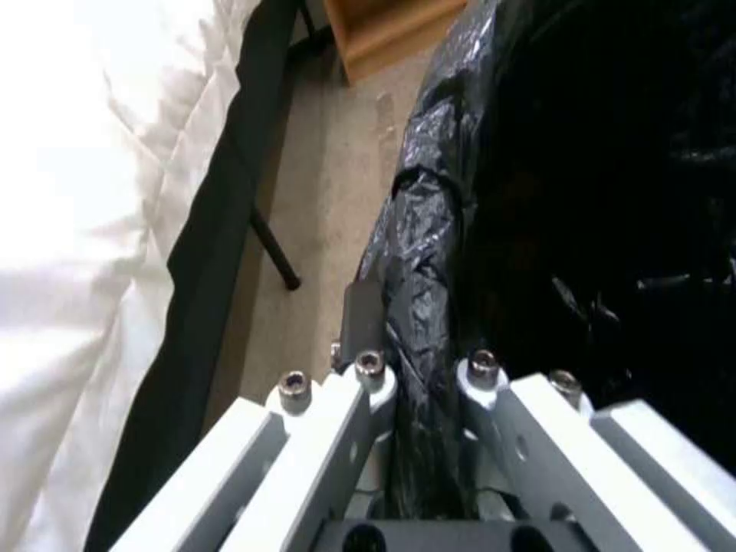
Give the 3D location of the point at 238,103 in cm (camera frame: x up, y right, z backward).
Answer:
(21.8, -21.8, -63.2)

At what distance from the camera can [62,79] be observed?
25.7cm

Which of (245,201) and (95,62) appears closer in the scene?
(95,62)

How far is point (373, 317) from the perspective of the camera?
0.107 metres

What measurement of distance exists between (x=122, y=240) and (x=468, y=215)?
0.857 feet

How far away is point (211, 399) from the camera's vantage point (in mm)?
694

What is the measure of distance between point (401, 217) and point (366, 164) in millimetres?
834

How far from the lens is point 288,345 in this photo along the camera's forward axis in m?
0.697

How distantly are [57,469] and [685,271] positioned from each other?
351 mm

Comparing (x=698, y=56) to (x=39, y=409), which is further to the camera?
(x=39, y=409)

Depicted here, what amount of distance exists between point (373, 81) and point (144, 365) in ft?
3.336

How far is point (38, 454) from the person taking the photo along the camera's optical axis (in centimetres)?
20.8

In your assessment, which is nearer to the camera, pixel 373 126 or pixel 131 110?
pixel 131 110

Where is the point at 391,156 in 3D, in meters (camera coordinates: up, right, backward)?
(0.217, 0.058, -0.904)

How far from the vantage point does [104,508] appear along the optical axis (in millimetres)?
274

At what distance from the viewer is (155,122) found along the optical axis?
348 millimetres

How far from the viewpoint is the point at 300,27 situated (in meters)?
1.475

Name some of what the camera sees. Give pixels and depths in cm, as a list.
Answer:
- crinkled black bag (583,192): 18.4 cm
